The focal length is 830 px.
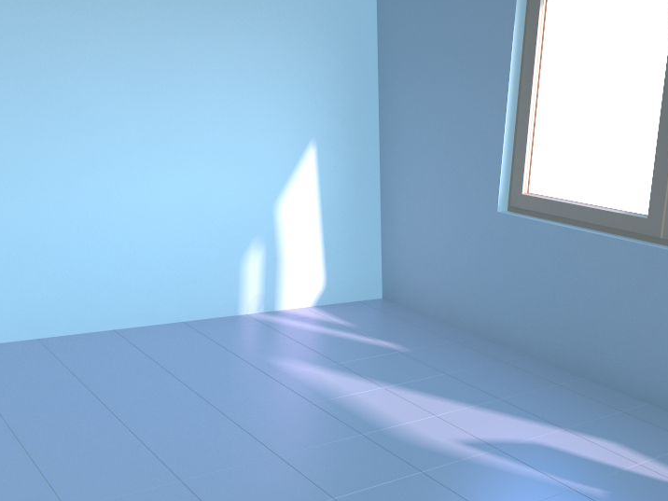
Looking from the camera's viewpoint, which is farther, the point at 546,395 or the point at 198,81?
the point at 198,81

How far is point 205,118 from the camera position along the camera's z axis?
449 centimetres

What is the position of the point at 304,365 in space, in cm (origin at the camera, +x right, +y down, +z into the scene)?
(-14, 55, 401)

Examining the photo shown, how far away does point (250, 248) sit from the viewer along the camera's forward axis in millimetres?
4710

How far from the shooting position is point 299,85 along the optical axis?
15.8ft

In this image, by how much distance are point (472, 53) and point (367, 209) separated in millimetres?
1205

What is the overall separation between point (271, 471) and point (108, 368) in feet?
4.00

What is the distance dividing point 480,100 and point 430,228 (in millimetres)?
828

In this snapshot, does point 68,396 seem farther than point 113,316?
No

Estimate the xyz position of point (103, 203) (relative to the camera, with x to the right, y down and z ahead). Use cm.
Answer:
(-118, -24, 420)

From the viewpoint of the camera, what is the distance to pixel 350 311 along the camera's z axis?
4.97m

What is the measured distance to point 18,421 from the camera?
10.6 ft

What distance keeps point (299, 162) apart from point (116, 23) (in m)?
1.32

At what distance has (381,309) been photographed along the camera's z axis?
505 centimetres

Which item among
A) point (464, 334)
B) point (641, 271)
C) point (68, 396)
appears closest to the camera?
point (68, 396)

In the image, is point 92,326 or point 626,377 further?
point 92,326

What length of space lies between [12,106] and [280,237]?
5.40 ft

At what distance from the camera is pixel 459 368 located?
13.5 ft

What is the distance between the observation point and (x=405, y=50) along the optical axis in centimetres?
493

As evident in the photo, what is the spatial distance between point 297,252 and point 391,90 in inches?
45.8

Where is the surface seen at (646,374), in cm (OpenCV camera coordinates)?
(141, 56, 378)

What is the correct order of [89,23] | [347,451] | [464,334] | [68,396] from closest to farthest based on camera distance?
[347,451] < [68,396] < [89,23] < [464,334]

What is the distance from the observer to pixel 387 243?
5.21 meters
